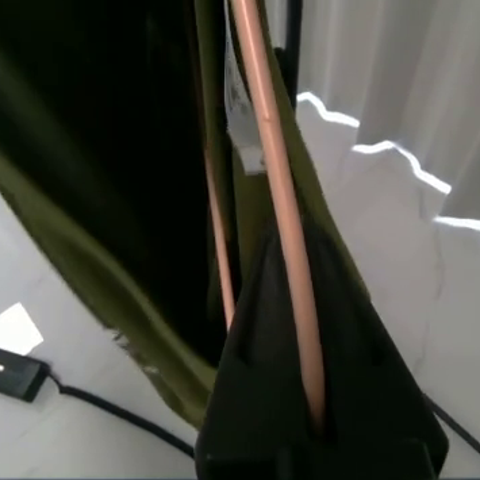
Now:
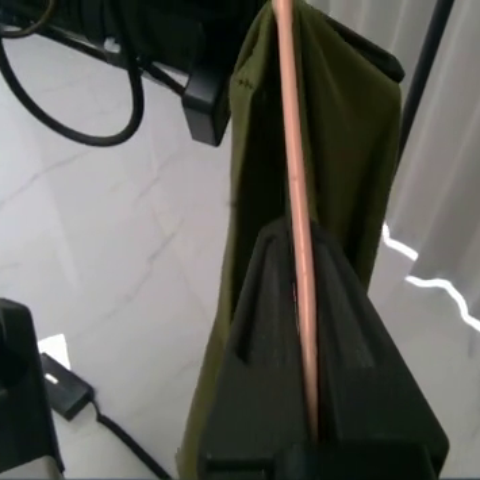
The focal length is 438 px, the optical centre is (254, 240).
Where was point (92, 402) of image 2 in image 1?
[50, 376]
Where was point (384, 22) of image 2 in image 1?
out of view
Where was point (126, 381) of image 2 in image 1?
[80, 344]
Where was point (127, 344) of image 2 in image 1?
[69, 305]
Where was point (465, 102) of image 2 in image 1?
out of view
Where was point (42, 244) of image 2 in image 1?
out of view
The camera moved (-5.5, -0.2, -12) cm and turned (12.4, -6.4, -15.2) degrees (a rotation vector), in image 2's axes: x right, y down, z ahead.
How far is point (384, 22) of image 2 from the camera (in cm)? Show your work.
In image 1: out of view, so can't triangulate
Estimated depth ≈ 140.6 cm
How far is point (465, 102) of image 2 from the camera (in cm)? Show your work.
In image 1: out of view, so can't triangulate
Estimated depth ≈ 124.4 cm
